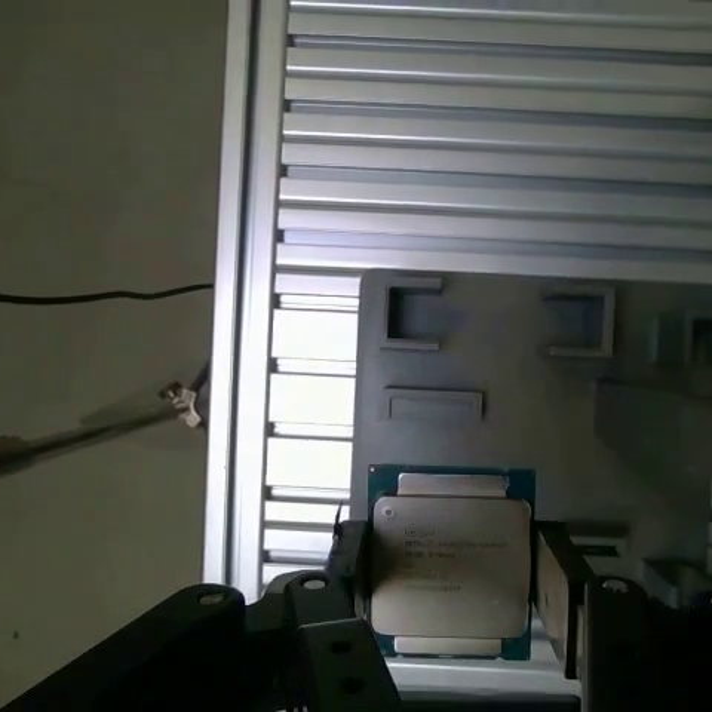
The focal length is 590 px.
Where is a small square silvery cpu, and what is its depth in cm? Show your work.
Pixel: (451, 549)
Endpoints: (446, 655), (452, 468)
Apparent size = √((452 - 446)² + (655 - 468)²) = 187 px
True size ≈ 5.0 cm
Depth = focal length × true size / apparent size = 590 × 5.0 / 187 = 15.8 cm
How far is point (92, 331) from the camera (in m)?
1.184
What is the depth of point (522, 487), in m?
0.164
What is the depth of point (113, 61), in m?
1.175
